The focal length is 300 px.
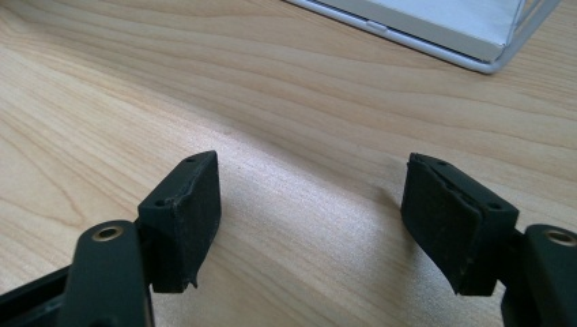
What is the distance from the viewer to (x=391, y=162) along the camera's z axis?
0.116 meters

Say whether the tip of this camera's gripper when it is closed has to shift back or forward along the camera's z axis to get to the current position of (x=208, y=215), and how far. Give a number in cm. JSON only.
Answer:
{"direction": "back", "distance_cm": 3.0}

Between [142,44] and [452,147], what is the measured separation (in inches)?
5.95

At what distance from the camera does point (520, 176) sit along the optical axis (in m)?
0.113

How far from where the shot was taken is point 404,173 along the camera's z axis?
11.3cm

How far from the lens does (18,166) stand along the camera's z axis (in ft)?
0.373

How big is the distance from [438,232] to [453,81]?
0.298 feet

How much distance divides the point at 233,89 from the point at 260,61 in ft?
0.067

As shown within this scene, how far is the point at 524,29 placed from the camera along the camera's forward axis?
116 mm

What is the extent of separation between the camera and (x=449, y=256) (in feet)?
0.233

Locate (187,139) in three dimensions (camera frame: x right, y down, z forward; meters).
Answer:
(-0.041, -0.010, 0.120)

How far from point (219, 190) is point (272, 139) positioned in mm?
30

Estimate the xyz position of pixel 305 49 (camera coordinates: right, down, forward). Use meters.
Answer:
(0.009, -0.056, 0.145)

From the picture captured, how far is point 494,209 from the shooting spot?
0.205ft

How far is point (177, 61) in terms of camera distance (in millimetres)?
141

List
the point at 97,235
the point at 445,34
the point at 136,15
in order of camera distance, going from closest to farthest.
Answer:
the point at 97,235
the point at 445,34
the point at 136,15

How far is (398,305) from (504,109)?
0.322 feet

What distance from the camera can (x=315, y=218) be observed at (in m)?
0.105

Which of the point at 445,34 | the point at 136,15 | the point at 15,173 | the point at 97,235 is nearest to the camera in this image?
the point at 97,235

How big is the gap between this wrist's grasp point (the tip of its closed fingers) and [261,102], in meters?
0.042

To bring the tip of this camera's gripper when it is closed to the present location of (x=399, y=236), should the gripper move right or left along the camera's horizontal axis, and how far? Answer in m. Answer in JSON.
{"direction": "right", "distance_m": 0.030}

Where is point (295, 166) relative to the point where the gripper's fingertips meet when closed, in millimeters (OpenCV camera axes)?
(-6, -5, 2)

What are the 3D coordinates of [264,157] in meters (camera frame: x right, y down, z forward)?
(-0.009, -0.002, 0.116)

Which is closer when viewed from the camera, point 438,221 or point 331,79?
point 438,221

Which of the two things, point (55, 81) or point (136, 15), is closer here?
point (55, 81)

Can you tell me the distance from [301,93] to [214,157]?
0.197 feet

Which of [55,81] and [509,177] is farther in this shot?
[55,81]
